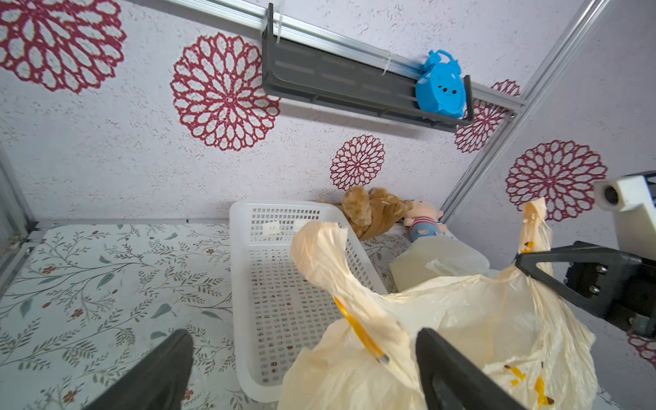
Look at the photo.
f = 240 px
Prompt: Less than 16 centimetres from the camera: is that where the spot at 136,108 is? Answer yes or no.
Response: no

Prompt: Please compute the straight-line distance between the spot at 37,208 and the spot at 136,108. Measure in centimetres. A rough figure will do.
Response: 28 centimetres

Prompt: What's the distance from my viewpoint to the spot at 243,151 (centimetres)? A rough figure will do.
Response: 52 centimetres

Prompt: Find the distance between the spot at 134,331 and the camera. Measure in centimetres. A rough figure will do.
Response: 35 centimetres

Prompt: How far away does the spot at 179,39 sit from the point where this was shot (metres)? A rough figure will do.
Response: 0.36 metres

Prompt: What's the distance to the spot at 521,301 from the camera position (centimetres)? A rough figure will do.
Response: 29 centimetres

